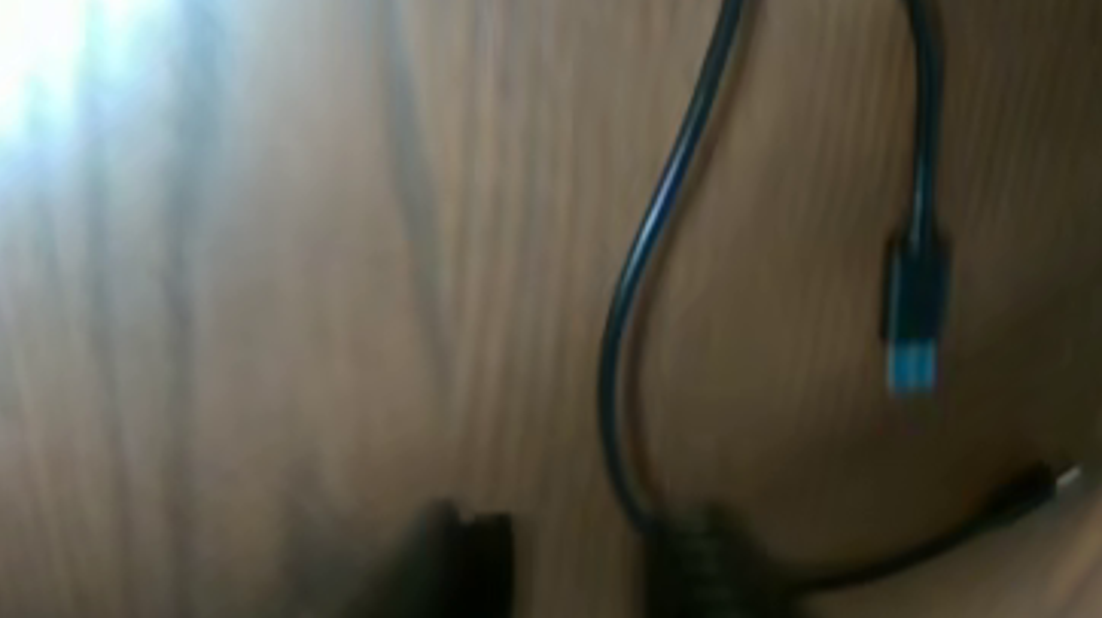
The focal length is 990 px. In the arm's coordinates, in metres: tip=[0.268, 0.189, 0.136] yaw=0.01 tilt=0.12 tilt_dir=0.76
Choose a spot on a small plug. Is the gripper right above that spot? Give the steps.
Small plug: pixel (920, 260)
Going straight down, the gripper lands at: (522, 115)
Gap right in the picture ~ 0.101 m
Gap up in the picture ~ -0.039 m
Picture right, in the arm's axes = (cos(yaw), sin(yaw)) = (cos(0.01), sin(0.01)) = (1.000, 0.010)
Picture up, in the arm's axes = (-sin(yaw), cos(yaw)) = (-0.010, 1.000)
Move = gap right * picture right + gap up * picture up = 0.101 * (1.000, 0.010) + (-0.039) * (-0.010, 1.000) = (0.101, -0.038) m
Goal = tip + move = (0.268, 0.189) + (0.101, -0.038) = (0.369, 0.151) m
Length of the move = sqrt(0.101**2 + (-0.038)**2) = 0.108 m
Lined up (within 0.02 m)? 0.108 >= 0.02, so no
